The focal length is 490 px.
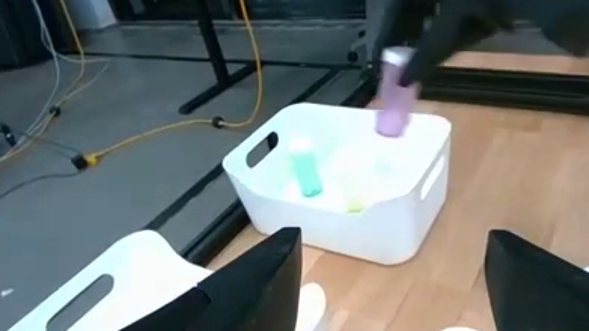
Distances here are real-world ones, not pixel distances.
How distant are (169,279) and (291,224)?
122 millimetres

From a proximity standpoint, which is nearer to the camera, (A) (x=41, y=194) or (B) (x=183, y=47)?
(A) (x=41, y=194)

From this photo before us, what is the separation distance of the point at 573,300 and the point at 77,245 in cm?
227.0

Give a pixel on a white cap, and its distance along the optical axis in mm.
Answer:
(398, 56), 335 mm

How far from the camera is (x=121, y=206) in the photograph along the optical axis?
232.0 cm

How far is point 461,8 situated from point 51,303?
35.5 centimetres

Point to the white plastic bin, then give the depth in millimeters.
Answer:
[428,181], 423 millimeters

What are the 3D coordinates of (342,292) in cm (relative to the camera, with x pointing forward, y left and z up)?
(42.1, -4.3, -11.1)

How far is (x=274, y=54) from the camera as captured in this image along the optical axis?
12.167 ft

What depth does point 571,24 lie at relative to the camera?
240 millimetres

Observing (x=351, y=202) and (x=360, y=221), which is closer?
(x=360, y=221)

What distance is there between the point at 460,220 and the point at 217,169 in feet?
6.621

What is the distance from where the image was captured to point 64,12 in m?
4.806

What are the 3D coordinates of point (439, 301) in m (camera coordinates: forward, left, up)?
(0.387, -0.119, -0.112)

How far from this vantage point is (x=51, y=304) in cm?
37.7

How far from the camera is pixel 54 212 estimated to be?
7.859 ft

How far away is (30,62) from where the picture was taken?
15.498 ft

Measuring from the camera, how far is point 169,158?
262.9 centimetres

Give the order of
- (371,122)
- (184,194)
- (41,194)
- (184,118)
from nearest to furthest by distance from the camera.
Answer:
(371,122)
(184,194)
(41,194)
(184,118)
